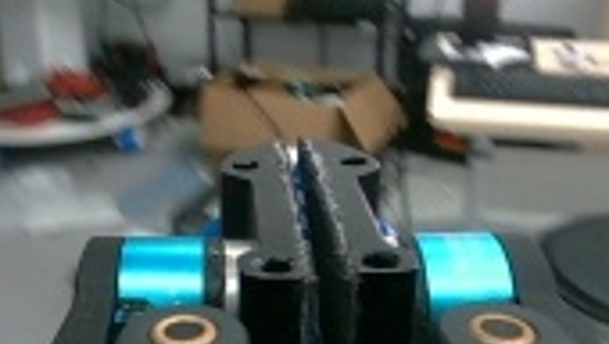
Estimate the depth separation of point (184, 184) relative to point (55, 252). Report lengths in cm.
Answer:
50 centimeters
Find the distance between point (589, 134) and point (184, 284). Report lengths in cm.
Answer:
129 centimeters
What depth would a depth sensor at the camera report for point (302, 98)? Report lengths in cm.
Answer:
273 centimeters
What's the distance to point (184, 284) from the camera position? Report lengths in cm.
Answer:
9 centimeters
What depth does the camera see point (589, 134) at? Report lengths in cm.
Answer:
129 centimeters
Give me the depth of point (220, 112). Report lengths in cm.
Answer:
276 centimeters
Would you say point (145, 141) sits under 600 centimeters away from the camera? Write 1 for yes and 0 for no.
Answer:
1
